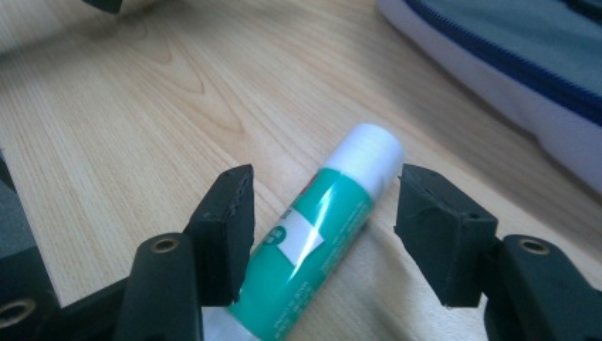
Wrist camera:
[request] Depth reading at the spot at pixel (392, 279)? No need to be exact.
[reply] 11 cm
[request] Depth reading at the spot at pixel (480, 310)? No need to be exact.
[reply] 10 cm
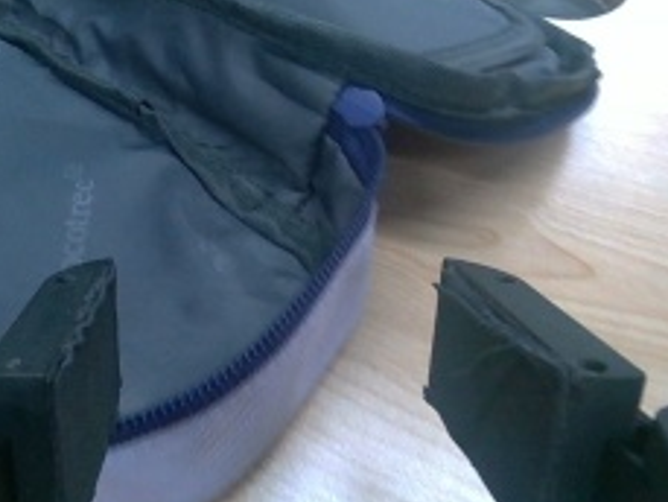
[request] Depth reading at the spot at pixel (538, 348)? No need to be exact.
[reply] 8 cm
[request] Depth reading at the spot at pixel (223, 445)? No need to be exact.
[reply] 13 cm
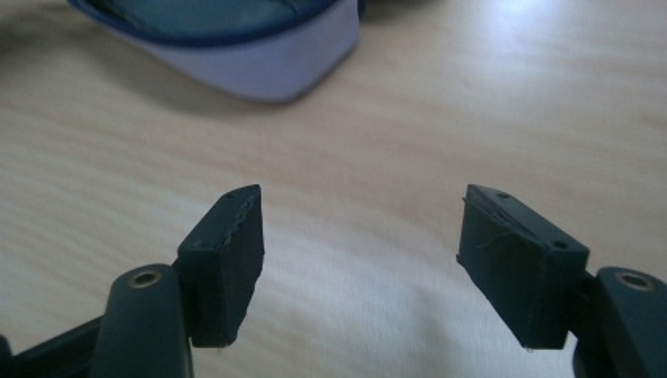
[request] Depth reading at the spot at pixel (405, 340)? No need to be exact.
[reply] 13 cm
[request] Depth reading at the spot at pixel (233, 142)? No need to be exact.
[reply] 19 cm
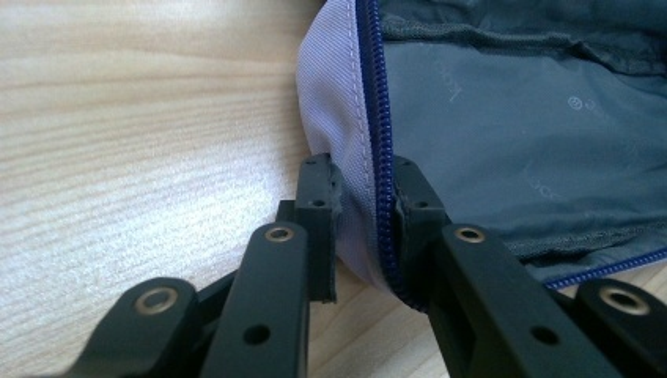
[request] Depth reading at the spot at pixel (180, 19)? No need to be exact.
[reply] 13 cm
[request] Depth reading at the spot at pixel (81, 19)? No need to be exact.
[reply] 12 cm
